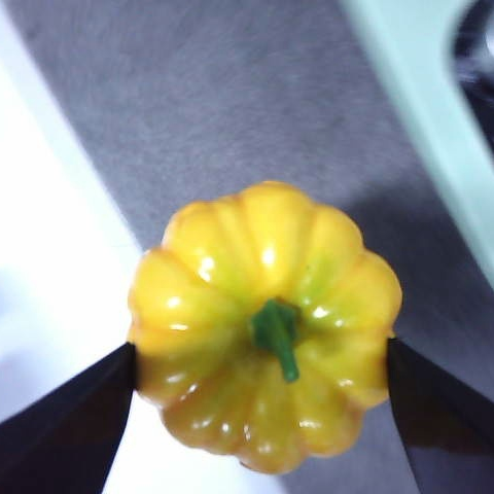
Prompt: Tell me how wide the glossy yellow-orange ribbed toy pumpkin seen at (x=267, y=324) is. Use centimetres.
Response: I'd say 6.7 centimetres.

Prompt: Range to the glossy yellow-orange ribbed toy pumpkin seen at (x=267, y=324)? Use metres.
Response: I'd estimate 0.111 metres.

